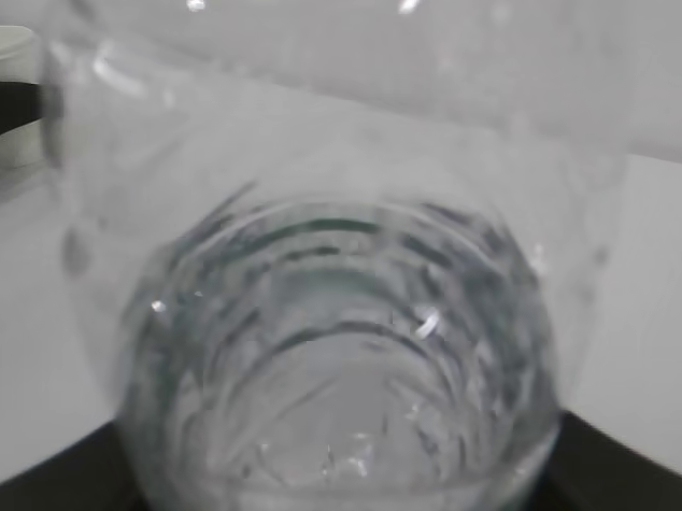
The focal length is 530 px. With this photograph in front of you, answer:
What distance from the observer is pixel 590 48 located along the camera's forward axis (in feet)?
1.192

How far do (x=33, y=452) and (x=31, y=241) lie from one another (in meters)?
0.158

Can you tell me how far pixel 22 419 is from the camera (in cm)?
22.7

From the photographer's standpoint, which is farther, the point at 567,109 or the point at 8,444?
the point at 567,109

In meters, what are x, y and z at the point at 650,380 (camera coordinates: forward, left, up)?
(0.231, -0.133, -0.054)

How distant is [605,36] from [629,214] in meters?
0.128

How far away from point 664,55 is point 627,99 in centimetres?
3.5

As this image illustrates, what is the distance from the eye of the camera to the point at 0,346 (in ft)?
0.849

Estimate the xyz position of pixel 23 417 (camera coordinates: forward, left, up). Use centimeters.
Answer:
(22.7, 13.4, -6.8)

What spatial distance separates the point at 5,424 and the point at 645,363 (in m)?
0.276

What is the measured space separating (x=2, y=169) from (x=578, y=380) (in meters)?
0.412

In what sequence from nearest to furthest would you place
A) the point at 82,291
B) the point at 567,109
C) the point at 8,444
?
the point at 8,444
the point at 82,291
the point at 567,109

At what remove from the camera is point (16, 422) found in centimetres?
22.5

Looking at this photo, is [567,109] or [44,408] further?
[567,109]

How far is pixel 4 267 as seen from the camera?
0.308m

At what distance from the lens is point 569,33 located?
364mm

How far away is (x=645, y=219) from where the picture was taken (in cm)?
32.1

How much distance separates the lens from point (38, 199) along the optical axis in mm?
366

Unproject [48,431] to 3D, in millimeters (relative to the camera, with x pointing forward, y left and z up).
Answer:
(221, 119, -72)

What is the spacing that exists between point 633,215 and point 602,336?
0.112 m

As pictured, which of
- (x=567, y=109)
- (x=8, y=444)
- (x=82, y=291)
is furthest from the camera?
(x=567, y=109)

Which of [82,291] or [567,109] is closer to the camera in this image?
[82,291]

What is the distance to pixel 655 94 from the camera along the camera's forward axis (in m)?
0.361
